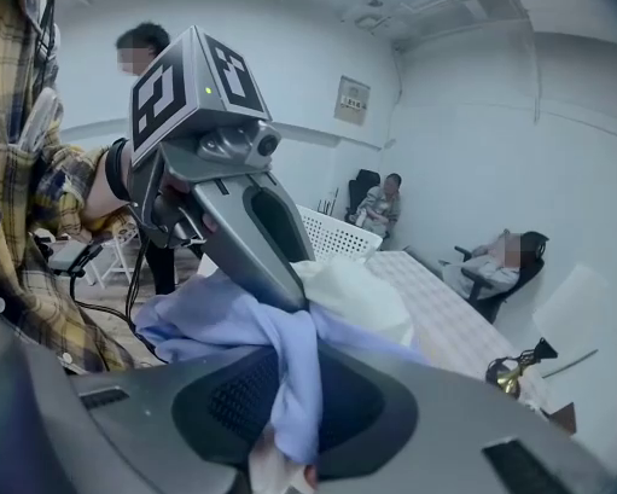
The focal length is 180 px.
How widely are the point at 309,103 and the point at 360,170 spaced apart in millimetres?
967

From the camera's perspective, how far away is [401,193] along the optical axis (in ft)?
6.162

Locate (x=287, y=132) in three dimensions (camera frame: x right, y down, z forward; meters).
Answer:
(-0.194, -1.119, 1.582)

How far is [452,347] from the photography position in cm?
39.9

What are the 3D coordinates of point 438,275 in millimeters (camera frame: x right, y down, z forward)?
(913, 203, 1112)

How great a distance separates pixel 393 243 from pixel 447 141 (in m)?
1.221

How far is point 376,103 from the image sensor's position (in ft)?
5.429

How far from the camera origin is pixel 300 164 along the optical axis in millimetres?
1797

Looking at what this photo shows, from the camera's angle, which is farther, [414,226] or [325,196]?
[325,196]

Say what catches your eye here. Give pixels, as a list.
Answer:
- blue cloth (301,364)
- cream cloth (358,290)

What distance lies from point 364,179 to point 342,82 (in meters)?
1.075

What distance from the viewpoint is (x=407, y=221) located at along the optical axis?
1853 millimetres

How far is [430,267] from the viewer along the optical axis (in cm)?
115.1

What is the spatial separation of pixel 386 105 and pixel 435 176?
40.57 inches

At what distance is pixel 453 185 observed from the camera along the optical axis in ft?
4.472

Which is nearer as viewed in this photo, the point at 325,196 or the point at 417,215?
the point at 417,215

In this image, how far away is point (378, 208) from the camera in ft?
5.844
